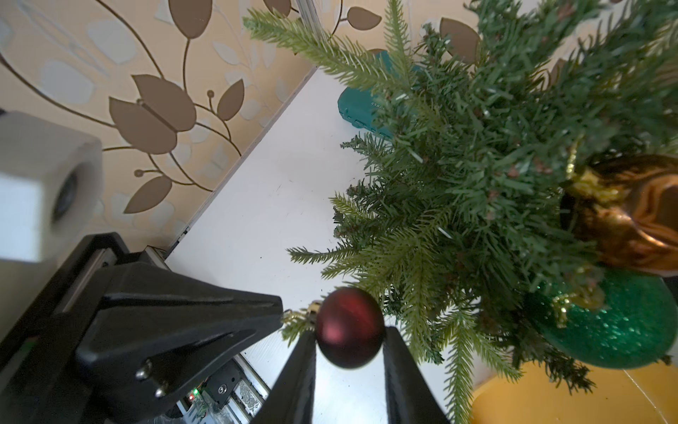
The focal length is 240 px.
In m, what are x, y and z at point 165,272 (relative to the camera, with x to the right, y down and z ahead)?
(-0.098, 0.033, 0.130)

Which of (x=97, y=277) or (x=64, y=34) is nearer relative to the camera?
(x=97, y=277)

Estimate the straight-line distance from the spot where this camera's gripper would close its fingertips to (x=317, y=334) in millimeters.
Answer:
12

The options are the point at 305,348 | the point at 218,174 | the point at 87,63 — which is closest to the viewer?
the point at 305,348

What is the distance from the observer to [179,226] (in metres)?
0.65

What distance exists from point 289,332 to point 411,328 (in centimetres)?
7.9

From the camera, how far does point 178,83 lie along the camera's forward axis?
508 millimetres

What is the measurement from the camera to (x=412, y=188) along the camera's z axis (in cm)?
19.1

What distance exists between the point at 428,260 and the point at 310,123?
1.856 feet

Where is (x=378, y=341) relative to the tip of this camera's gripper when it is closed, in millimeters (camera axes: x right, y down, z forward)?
(13, 0, 2)

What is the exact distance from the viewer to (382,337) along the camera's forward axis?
9.8 centimetres

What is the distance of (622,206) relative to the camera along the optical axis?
3.62 inches

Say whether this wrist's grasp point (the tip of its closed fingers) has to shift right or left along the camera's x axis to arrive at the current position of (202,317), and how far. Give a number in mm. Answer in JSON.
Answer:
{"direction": "left", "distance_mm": 75}

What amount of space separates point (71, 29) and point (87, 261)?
47.1 centimetres

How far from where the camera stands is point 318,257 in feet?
0.70

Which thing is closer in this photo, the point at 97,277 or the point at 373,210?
the point at 97,277

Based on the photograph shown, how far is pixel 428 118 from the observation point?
138 mm

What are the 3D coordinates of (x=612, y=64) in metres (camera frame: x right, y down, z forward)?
(0.103, -0.052, 0.091)

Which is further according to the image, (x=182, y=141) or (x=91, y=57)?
(x=182, y=141)

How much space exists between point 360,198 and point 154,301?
0.497 feet

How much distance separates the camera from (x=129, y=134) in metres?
0.48

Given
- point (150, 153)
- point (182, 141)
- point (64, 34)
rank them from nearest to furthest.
1. point (64, 34)
2. point (150, 153)
3. point (182, 141)

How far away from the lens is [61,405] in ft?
0.30

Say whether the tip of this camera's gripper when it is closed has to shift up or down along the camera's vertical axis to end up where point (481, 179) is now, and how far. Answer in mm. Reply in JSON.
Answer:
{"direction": "up", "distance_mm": 62}

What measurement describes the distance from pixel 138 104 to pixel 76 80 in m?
0.09

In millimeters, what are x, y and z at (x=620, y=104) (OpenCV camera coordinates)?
(109, -38, 93)

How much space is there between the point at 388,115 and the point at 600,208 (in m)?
0.10
